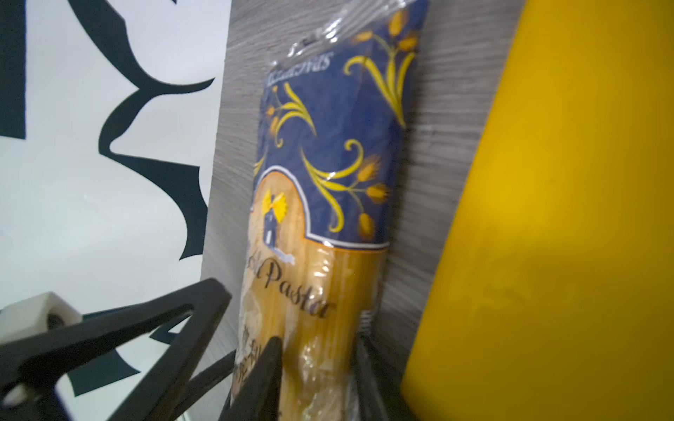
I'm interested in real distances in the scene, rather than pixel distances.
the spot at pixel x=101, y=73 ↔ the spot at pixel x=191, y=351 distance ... 260 mm
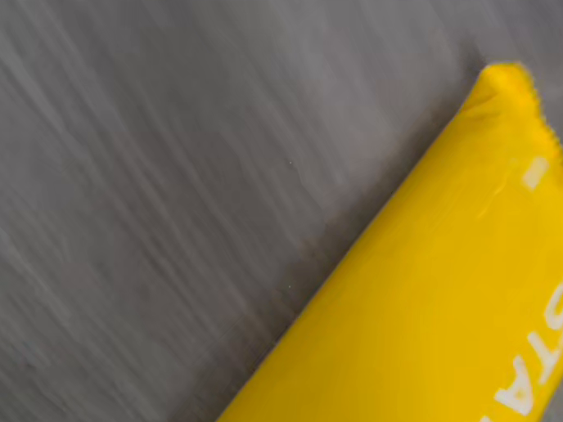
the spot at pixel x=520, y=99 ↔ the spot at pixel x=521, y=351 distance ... 70 mm
